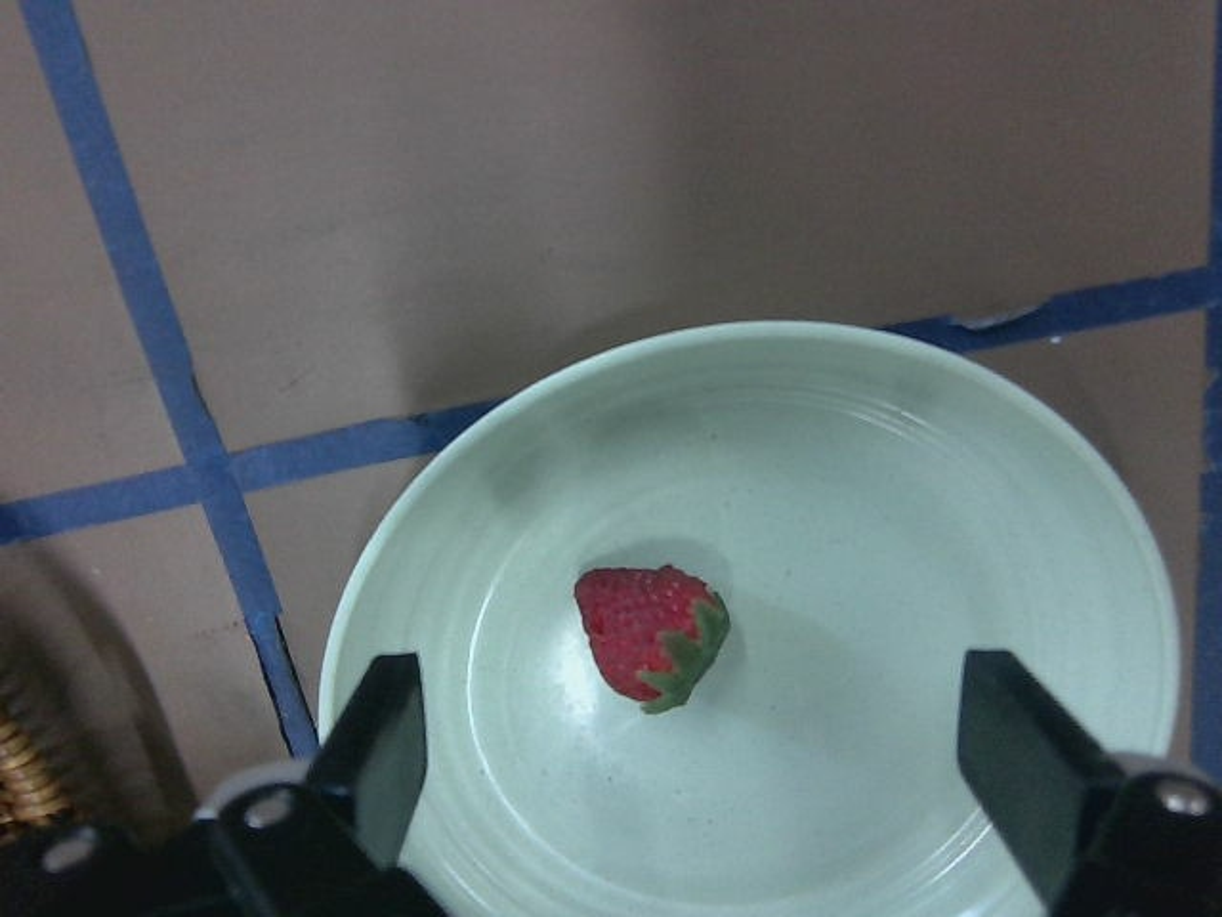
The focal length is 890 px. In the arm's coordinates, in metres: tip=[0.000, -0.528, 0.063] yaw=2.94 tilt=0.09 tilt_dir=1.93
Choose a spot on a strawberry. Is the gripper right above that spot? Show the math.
Strawberry: pixel (655, 625)
Spot straight below the gripper: (674, 584)
Error right in the image: about -0.005 m
Error up in the image: about -0.007 m
Image right, in the arm's axes = (cos(yaw), sin(yaw)) = (cos(2.94), sin(2.94)) = (-0.980, 0.200)
Image up, in the arm's axes = (-sin(yaw), cos(yaw)) = (-0.200, -0.980)
Move = error right * image right + error up * image up = -0.005 * (-0.980, 0.200) + (-0.007) * (-0.200, -0.980) = (0.006, 0.006) m
Target = tip + move = (0.000, -0.528) + (0.006, 0.006) = (0.006, -0.522) m
Length of the move = sqrt(0.006^2 + 0.006^2) = 0.008 m
Lined up (within 0.02 m)? 0.008 < 0.02, so yes
